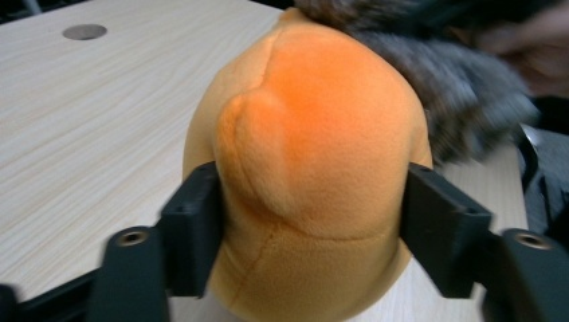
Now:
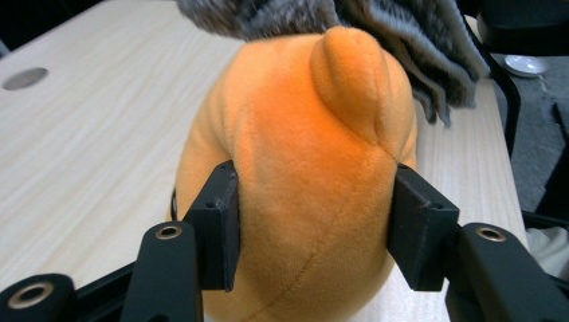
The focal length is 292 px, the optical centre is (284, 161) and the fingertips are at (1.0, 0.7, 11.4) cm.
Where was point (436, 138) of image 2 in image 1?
[462, 173]
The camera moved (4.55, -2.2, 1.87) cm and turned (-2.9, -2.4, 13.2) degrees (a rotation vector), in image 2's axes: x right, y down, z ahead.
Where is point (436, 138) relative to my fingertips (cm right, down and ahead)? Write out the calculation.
In image 1: (462, 173)
Lens distortion: small
Corrected for the turn = (462, 173) rotated by (2.9, 2.4, -13.2) degrees = (476, 115)
Parallax in x = 476 - 436 = 40 px
Pixels from centre = 476 - 284 = 192 px
Depth = (focal length * move right - pixels from centre * move ahead) / parallax = (292 * 4.55 - 192 * 1.87) / 40 = (1328.6 - 359.04) / 40 = 969.56 / 40 = 24.2 cm
Right of the camera = (x - centre x) * depth / focal length = (436 - 284) * 24.2 / 292 = 12.6 cm
Down from the camera = (y - centre y) * depth / focal length = (138 - 161) * 24.2 / 292 = -1.9 cm
From the fingertips = (right, down, depth) - fingertips = (12.6, -1.9, 24.2) - (1.0, 0.7, 11.4) = (11.6, -2.6, 12.8) cm
Between the fingers? no
